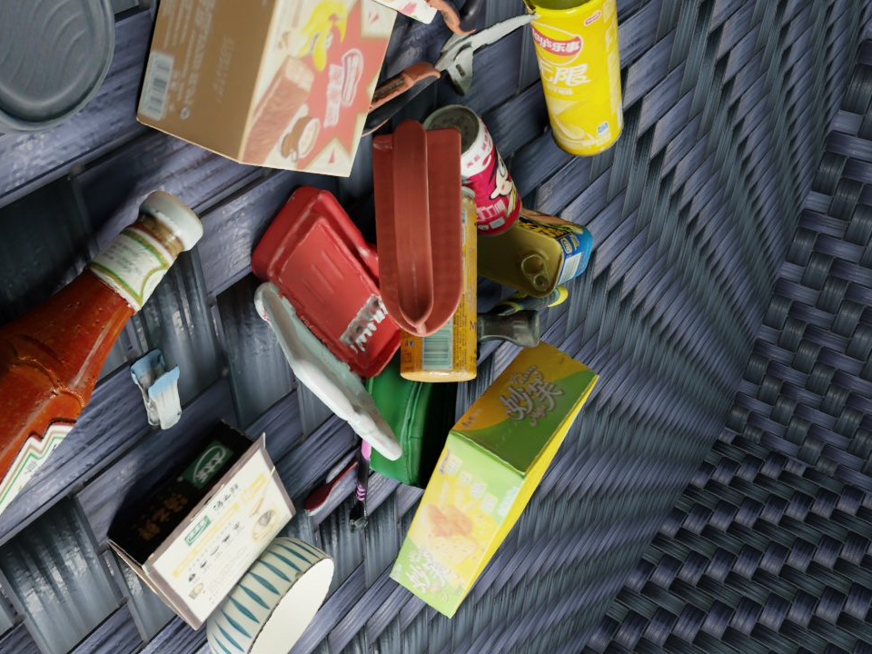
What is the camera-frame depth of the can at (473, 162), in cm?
68.1
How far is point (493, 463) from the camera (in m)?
0.696
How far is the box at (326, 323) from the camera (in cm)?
60.4
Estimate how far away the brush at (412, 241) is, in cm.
58.0
